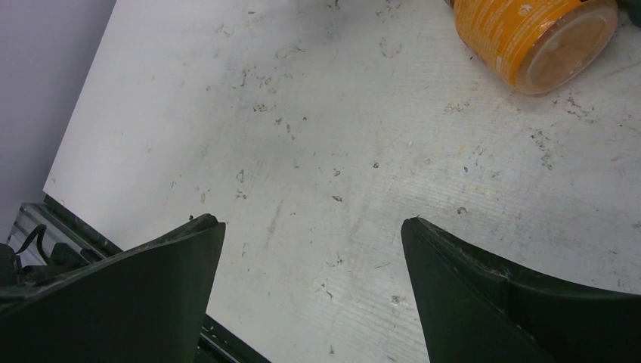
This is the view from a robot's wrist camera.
Question: Is the small orange bottle at (x=537, y=39) still farther away than 20 centimeters along the line the tool tip is pointing?
Options: Yes | No
Answer: No

Question: The small orange bottle at (x=537, y=39): left or right of the hand?
Options: left | right
Answer: right

